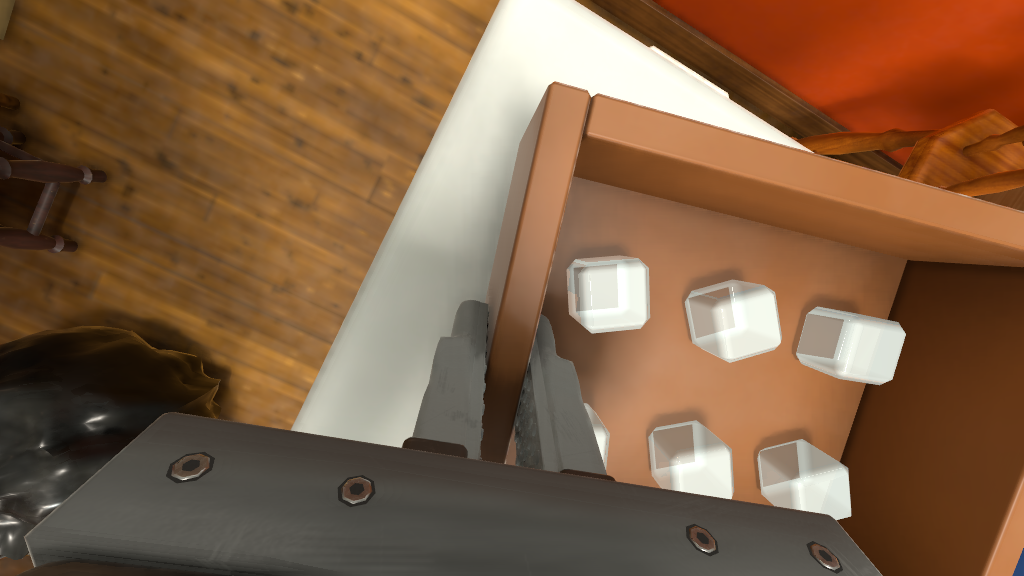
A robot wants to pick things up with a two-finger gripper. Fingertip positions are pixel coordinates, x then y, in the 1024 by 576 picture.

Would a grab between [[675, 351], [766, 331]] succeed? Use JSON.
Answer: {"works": true}

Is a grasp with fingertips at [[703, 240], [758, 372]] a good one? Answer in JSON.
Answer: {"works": false, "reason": "blocked"}

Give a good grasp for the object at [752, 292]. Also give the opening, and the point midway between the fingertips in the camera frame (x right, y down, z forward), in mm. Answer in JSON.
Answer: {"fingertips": [[677, 264], [762, 359]], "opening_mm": 60, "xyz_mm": [90, 11, 172]}

